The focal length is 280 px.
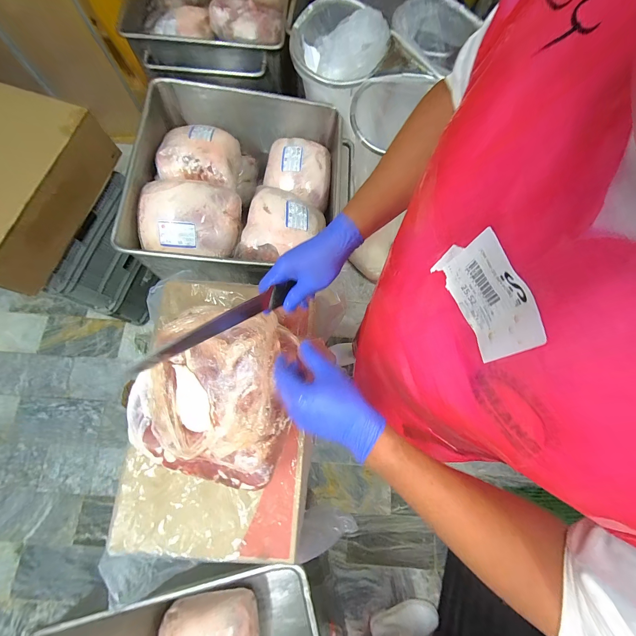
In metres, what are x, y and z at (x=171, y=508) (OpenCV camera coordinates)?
(-0.309, 0.401, 0.582)

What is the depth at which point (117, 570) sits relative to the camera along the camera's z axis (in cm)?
59.9

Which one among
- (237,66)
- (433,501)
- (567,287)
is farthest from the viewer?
(237,66)

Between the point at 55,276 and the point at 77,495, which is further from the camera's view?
the point at 77,495

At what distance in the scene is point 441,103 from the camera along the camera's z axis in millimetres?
335

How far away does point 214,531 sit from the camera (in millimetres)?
568

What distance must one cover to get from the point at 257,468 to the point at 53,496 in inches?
52.15

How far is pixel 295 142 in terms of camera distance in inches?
42.00

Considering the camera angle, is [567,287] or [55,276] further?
[55,276]

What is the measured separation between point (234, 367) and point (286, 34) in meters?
1.269

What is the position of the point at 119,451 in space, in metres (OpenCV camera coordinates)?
(-0.889, 0.597, 1.241)

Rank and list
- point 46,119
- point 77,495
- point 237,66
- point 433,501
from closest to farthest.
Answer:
point 433,501, point 46,119, point 237,66, point 77,495

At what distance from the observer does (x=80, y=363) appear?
131.3cm

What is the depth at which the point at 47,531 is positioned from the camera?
113.5 cm

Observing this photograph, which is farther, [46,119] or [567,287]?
[46,119]

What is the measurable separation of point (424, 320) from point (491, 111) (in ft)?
0.525

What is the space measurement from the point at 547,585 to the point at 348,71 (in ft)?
3.835

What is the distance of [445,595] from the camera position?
1166 mm

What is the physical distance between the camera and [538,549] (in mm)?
248

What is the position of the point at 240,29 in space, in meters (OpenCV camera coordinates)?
(-0.302, -1.121, 1.075)

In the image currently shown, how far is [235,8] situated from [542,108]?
145.7cm

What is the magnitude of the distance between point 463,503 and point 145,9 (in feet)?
5.648

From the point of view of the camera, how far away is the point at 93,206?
3.051 ft
